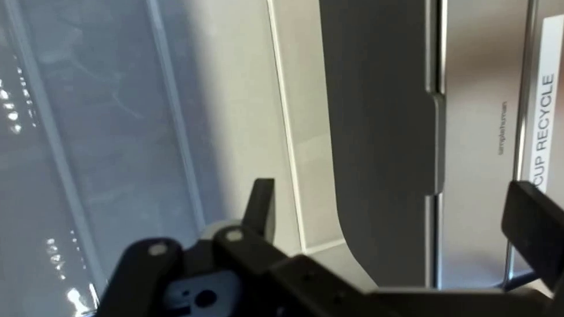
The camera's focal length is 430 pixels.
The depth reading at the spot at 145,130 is 40.3 centimetres.
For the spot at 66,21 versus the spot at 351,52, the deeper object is the spot at 66,21.
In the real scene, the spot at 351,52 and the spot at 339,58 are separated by 1.8 centimetres, point to point.
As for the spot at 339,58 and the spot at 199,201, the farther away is the spot at 199,201.
